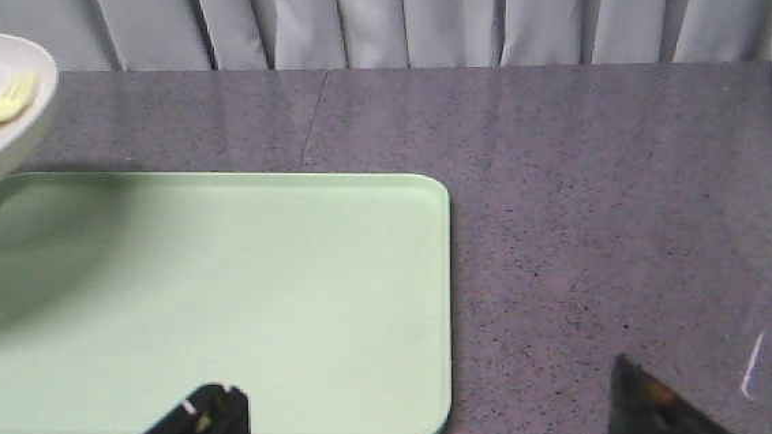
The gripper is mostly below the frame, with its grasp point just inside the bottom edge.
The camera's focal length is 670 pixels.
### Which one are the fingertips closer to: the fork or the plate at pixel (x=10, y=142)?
If you compare the fork and the plate at pixel (x=10, y=142), the one nearest the gripper jaws is the plate.

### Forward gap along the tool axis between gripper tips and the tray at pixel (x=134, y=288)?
Along where the gripper points, the separation between its tips and the tray at pixel (x=134, y=288) is 0.314 m.

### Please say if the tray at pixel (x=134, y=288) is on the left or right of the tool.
For alignment with the tray at pixel (x=134, y=288), the direction of travel is left.

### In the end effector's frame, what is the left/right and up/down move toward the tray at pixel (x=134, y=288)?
The in-plane displacement from the gripper axis to the tray at pixel (x=134, y=288) amounts to 0.191 m to the left and 0.117 m down.

